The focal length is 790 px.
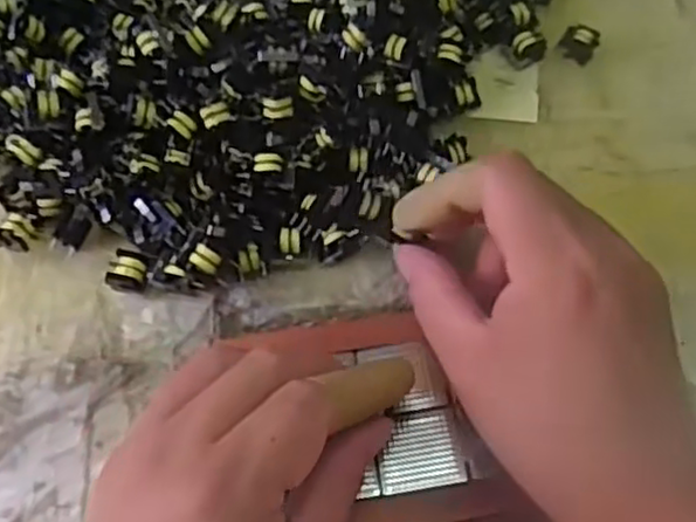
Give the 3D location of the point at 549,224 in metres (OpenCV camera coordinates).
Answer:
(0.058, -0.011, 0.223)

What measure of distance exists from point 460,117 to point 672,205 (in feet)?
0.301

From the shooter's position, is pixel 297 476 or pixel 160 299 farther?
pixel 160 299

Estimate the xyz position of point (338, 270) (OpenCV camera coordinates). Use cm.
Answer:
(-0.3, 0.4, 29.0)

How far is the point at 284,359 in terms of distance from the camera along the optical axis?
0.234m

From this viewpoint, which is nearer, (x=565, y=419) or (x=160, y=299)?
(x=565, y=419)

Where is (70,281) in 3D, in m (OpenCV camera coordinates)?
(-0.100, 0.007, 0.292)

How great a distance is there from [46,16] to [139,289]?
12.6cm

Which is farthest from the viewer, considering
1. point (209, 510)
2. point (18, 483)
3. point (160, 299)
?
point (160, 299)

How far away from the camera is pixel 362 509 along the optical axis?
254mm

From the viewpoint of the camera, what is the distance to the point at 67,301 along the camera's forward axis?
0.288 meters

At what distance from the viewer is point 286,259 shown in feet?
0.942

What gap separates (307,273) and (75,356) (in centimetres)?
8.5

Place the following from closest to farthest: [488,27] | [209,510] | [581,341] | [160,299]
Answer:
1. [209,510]
2. [581,341]
3. [160,299]
4. [488,27]

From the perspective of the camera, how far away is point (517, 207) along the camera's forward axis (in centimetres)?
22.7

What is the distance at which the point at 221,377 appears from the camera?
0.227 metres

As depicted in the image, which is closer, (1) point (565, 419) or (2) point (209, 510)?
(2) point (209, 510)

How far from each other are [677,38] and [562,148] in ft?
0.312

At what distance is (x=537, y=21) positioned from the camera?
34.4 centimetres

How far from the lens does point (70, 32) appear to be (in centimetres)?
32.8

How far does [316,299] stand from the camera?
0.285 metres

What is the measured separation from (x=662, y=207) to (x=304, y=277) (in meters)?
0.144

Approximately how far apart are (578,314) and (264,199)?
4.78 inches
